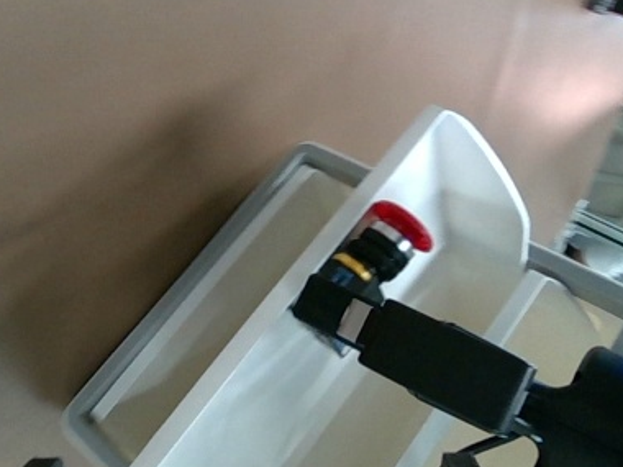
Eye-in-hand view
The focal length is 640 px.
<question>Verify: the surface at (464, 107) has smaller depth from the camera than the surface at (263, 349). Yes or no?</question>
<answer>no</answer>
<question>Verify: the surface at (363, 4) has smaller depth from the camera than the surface at (620, 95). Yes or no?</question>
<answer>yes</answer>
<question>I'd like the distance from the camera to the surface at (353, 446). No need to be exact. Tell me briefly.</question>
<answer>About 0.40 m from the camera.</answer>
<question>Please report the distance between the lens and the surface at (432, 274). No need to be exact. Tell me briefly.</question>
<answer>Depth: 0.44 m.</answer>
<question>What distance is the surface at (499, 284) from the camera at? No need to be exact. Tell me briefly.</question>
<answer>I'd say 0.44 m.</answer>
<question>Find the real distance, not the image one, between the surface at (620, 95) and the surface at (363, 4). No need to be exact. Tell me briefly.</question>
<answer>Somewhere around 1.05 m.</answer>
